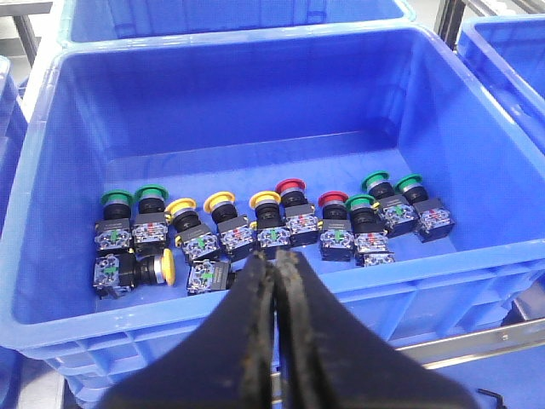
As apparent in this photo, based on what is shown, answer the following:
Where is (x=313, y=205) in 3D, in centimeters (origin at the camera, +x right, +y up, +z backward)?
(4.8, -2.4, -49.1)

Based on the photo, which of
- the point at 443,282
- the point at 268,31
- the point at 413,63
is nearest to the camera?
the point at 443,282

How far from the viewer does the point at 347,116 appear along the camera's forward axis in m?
0.587

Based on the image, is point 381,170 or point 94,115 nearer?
point 94,115

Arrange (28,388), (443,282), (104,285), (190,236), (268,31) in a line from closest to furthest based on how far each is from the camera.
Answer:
(443,282), (28,388), (104,285), (190,236), (268,31)

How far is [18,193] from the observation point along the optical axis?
316 mm

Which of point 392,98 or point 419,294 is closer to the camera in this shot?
point 419,294

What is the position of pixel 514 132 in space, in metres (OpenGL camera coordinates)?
(0.217, 0.048, -0.379)

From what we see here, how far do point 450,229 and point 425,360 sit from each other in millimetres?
153

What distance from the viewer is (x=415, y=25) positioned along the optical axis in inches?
19.60

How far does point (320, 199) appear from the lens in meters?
0.501

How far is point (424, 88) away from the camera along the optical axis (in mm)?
504

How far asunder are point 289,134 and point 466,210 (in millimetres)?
251

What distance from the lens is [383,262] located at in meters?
0.437

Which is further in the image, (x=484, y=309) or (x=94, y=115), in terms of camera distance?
(x=94, y=115)

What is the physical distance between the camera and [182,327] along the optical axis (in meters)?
0.276

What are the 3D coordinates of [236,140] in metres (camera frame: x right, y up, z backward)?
(-0.051, 0.063, -0.579)

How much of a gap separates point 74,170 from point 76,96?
93mm

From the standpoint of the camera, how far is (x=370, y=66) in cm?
53.0

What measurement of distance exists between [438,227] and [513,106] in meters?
0.147

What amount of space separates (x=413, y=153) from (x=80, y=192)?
40.5 cm

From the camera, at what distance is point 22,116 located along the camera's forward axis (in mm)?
443

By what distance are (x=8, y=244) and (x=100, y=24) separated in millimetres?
461
